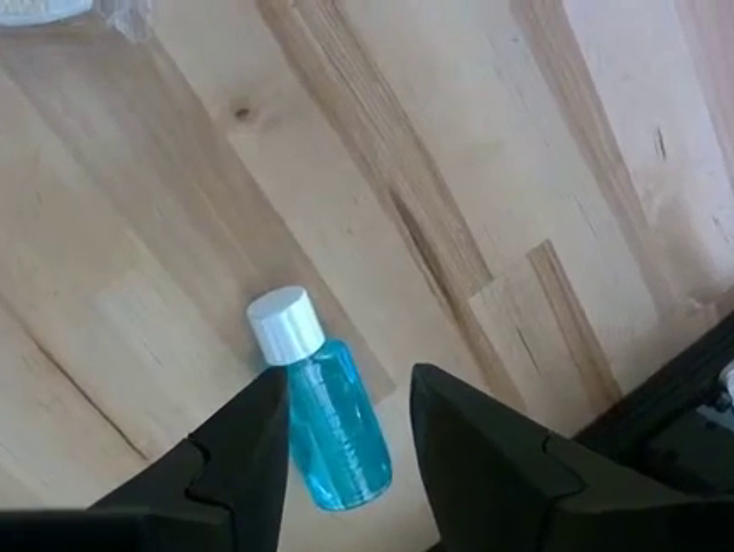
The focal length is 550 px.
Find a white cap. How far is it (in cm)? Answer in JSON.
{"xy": [286, 327], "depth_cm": 18.8}
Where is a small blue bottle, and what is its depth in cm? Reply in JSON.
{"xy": [339, 454], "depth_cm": 20.8}
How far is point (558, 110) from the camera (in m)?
0.212
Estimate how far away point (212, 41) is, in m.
0.176
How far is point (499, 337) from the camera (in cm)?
23.4
